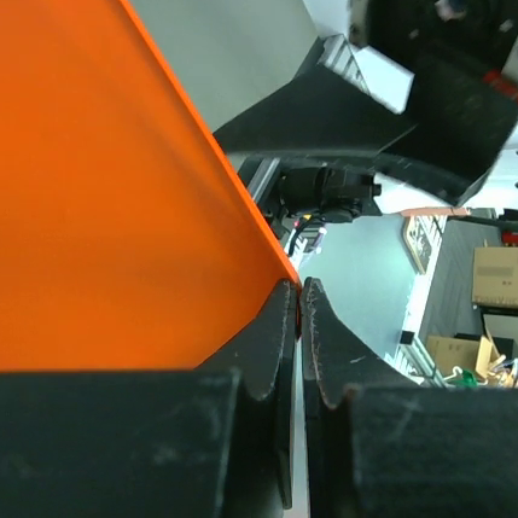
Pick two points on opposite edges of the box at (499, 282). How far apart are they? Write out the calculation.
Real size ≈ 50.9 cm
Edges: (498, 305), (501, 247)
Apparent size = √((501 − 498)² + (305 − 247)²) = 58 px
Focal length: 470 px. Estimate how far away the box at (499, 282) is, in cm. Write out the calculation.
Distance = focal length × real size ÷ apparent size = 470 × 50.9 ÷ 58 = 412.5 cm
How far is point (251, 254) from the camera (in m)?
0.14
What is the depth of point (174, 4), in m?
0.49
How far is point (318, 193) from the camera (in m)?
0.58
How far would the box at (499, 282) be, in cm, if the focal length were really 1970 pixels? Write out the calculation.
Distance = focal length × real size ÷ apparent size = 1970 × 50.9 ÷ 58 = 1728.8 cm
